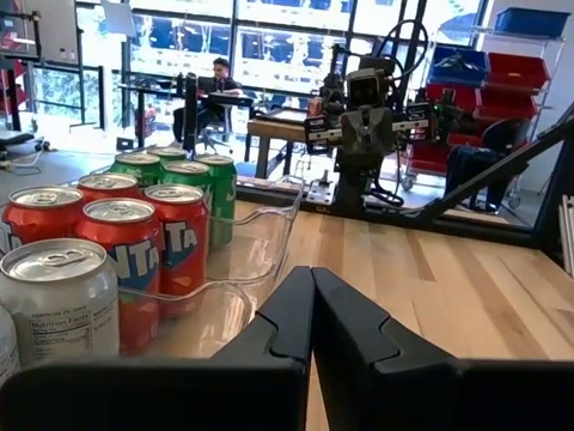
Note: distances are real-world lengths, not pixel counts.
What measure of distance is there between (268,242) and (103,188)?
24.8 cm

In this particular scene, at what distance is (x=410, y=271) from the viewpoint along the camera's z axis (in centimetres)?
49.6

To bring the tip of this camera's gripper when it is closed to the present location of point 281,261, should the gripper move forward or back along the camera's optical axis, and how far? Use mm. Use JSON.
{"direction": "forward", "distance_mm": 346}

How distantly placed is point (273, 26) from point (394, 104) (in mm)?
2965

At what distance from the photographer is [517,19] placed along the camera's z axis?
105.46 inches

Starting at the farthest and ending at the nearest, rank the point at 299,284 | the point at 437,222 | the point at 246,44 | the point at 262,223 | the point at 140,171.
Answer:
the point at 246,44
the point at 437,222
the point at 262,223
the point at 140,171
the point at 299,284

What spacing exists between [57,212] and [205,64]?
3339 mm

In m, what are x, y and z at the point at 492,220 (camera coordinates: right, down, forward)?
(0.357, 0.010, 0.682)

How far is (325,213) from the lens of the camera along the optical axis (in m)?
0.647

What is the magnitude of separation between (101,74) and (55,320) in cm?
374.0

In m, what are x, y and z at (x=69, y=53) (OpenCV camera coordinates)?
(-1.927, -1.438, 3.359)

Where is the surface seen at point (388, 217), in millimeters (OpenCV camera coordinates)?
(167, 3, 650)

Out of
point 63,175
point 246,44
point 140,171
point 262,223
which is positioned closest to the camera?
point 140,171

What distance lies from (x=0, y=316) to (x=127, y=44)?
3658 mm

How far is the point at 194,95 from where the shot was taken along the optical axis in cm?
294.7

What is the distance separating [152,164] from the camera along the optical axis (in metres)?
0.427

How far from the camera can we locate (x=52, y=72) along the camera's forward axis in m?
3.438

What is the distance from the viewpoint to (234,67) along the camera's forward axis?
3.282 metres

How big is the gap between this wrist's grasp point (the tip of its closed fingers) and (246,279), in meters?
0.308

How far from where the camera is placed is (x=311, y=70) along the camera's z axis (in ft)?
10.559

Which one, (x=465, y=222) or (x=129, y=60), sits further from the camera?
(x=129, y=60)

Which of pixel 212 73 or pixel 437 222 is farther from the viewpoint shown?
pixel 212 73

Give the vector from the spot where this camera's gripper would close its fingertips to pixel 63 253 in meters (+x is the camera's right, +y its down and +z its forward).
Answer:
(-0.148, 0.004, 0.130)

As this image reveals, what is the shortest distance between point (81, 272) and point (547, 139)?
2.193ft

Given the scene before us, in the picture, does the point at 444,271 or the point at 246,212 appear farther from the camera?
the point at 246,212

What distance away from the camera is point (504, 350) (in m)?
0.372

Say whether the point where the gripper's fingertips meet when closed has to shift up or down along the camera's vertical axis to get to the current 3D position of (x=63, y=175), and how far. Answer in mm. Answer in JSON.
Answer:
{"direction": "up", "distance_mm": 318}
